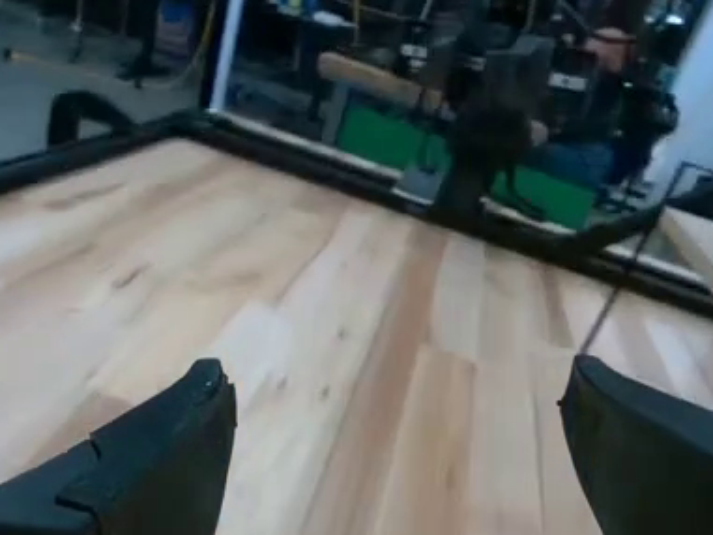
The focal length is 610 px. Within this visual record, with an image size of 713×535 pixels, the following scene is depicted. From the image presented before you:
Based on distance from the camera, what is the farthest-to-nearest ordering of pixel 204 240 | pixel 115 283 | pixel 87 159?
pixel 87 159, pixel 204 240, pixel 115 283

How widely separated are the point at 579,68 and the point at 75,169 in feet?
1.435

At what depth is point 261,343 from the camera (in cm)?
35.6

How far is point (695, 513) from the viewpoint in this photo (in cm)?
7.1

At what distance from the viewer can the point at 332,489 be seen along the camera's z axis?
0.275 meters

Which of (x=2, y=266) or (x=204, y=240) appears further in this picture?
(x=204, y=240)

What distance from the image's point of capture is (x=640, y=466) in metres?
0.082

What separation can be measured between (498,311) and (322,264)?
0.142 meters

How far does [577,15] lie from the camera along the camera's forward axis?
52.4 cm

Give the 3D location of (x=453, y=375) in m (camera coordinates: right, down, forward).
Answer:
(0.061, 0.068, 0.382)

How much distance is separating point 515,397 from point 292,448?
15.7 cm

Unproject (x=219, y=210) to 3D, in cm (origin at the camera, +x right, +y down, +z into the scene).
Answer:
(-11.2, -4.6, 49.6)

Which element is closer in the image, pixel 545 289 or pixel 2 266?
pixel 2 266

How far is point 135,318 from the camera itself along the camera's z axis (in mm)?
345

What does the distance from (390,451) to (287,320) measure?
0.116 meters

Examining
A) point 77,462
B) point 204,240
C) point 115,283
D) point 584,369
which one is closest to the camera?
point 77,462

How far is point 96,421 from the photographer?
0.890ft

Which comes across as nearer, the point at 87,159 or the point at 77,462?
the point at 77,462

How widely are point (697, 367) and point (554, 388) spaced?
162 mm

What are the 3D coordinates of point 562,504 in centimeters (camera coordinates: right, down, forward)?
(10.5, 12.1, 30.7)

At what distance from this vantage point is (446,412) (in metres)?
0.348

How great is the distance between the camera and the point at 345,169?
25.90 inches

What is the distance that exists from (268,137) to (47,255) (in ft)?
1.150
